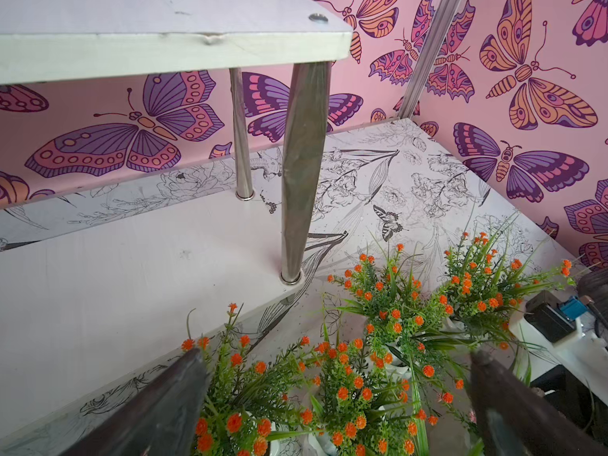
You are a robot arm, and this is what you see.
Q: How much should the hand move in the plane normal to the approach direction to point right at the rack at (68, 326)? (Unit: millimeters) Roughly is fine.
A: 287 mm left, 140 mm down
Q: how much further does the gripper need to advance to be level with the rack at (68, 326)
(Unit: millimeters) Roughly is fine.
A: Approximately 139 mm
